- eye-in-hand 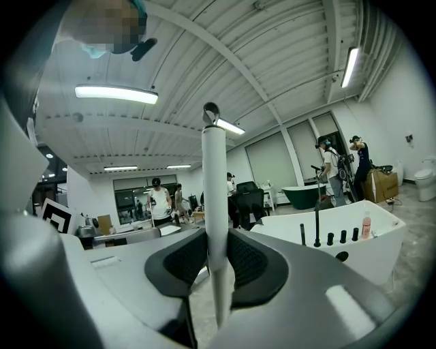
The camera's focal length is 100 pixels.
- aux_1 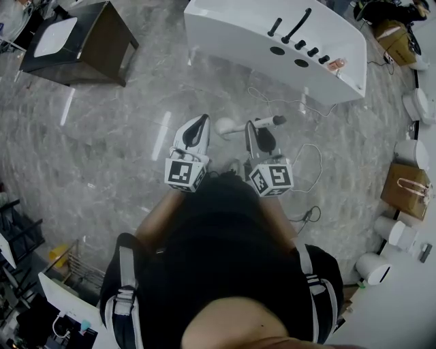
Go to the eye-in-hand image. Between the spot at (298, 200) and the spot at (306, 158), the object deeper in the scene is the spot at (306, 158).
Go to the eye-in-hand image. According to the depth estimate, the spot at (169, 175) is 16 ft from the camera.
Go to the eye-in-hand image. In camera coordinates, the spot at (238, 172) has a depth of 14 ft.
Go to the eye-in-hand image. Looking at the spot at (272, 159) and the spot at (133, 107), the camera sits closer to the spot at (133, 107).
